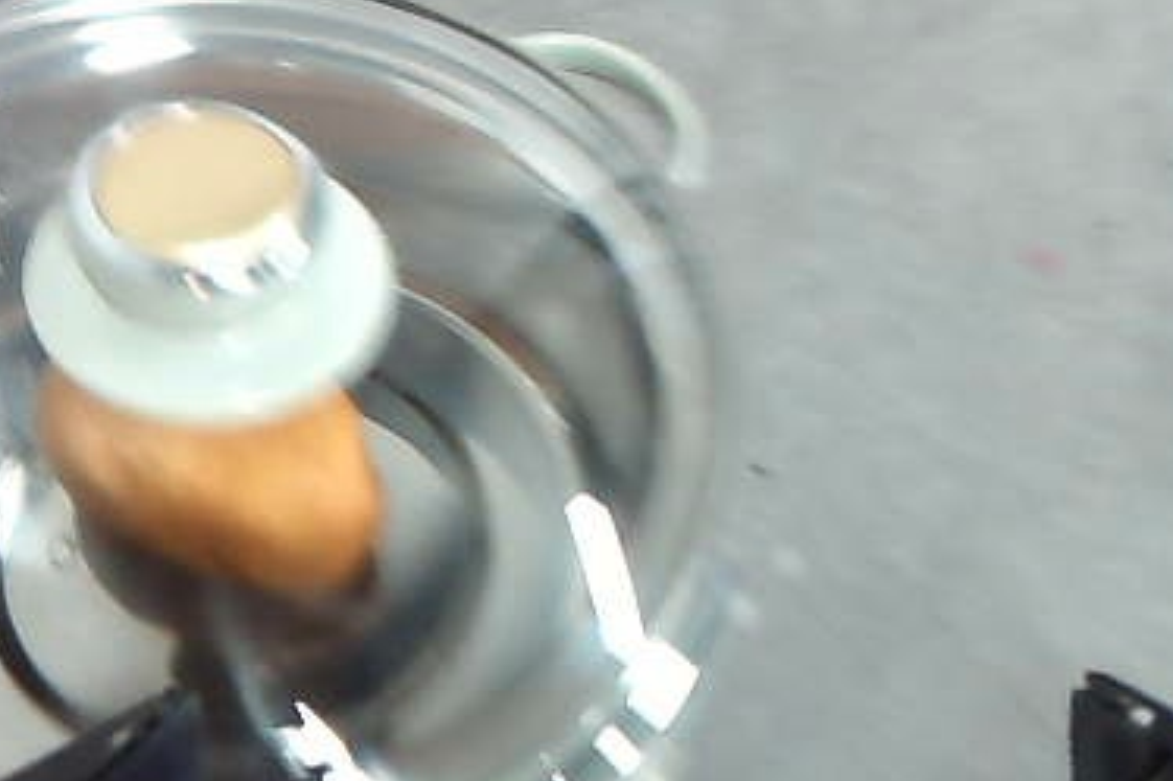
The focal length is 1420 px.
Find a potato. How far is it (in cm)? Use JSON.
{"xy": [211, 487], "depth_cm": 34.2}
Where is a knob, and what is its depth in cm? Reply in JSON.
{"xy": [205, 255], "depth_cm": 26.4}
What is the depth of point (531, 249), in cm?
39.3
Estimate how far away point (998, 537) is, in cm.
48.8
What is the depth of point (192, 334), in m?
0.276
